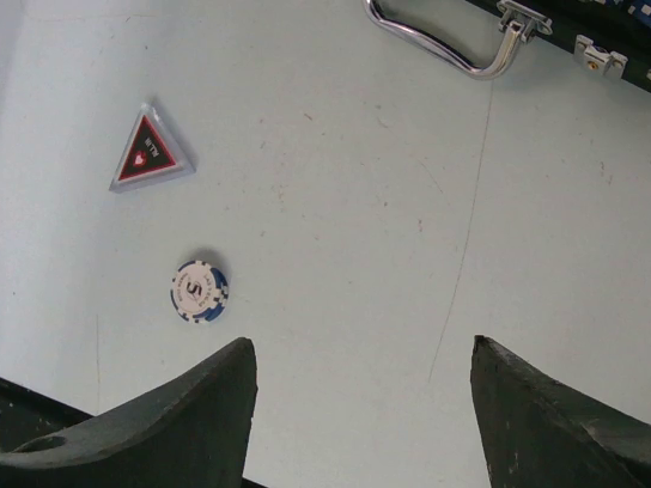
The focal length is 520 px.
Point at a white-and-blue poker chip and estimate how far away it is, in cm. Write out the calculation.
Position in the image: (200, 287)
Edges: (199, 261), (199, 322)
Span in pixels = 322 - 261 = 61 px
Physical span ≈ 4.2 cm
Distance = focal length × physical span / span in pixels = 520 × 4.2 / 61 = 35.8 cm
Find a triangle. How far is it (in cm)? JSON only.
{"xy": [153, 160], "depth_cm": 37.5}
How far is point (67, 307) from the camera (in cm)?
40.0
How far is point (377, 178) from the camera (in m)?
0.325
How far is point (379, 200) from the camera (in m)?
0.323
